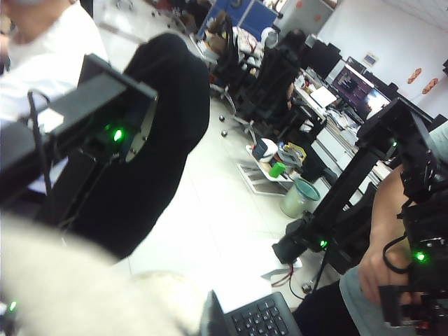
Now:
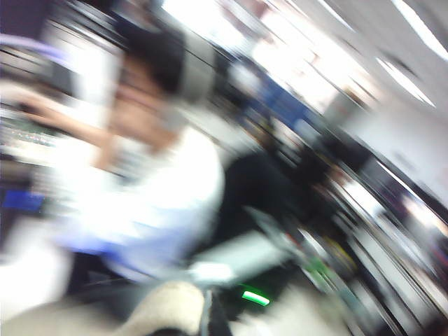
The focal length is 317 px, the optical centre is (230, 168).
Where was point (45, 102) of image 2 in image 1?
out of view
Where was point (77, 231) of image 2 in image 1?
out of view
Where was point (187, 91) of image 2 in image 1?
out of view
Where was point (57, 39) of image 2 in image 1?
out of view
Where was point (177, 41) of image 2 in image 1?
out of view
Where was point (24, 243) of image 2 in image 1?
out of view
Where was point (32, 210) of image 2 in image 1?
out of view
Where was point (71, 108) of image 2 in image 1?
out of view
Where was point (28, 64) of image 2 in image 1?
out of view
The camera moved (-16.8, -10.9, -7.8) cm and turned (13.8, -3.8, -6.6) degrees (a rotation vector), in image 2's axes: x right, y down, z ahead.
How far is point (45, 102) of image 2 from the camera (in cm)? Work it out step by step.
Same point in image 1: out of view, so can't triangulate
Depth by eye ≈ 103.7 cm
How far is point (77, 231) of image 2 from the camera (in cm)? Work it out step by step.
Same point in image 1: out of view, so can't triangulate
Depth by eye ≈ 70.7 cm
